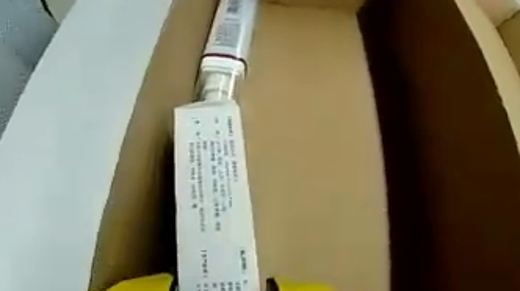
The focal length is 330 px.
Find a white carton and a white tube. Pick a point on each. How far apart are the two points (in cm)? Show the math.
White carton: at (215, 233), depth ≈ 10.7 cm
White tube: at (226, 53), depth ≈ 20.0 cm
Offset in the image plane ≈ 7.9 cm
Depth offset = 20.0 − 10.7 = 9.3 cm
Total distance = √(offset in the image plane² + depth offset²) = √(7.9² + 9.3²) = 12.2 cm
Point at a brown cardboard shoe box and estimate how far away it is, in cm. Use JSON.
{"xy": [420, 172], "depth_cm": 17.0}
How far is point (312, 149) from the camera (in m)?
0.195
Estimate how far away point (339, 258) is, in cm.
15.9
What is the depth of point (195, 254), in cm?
10.4
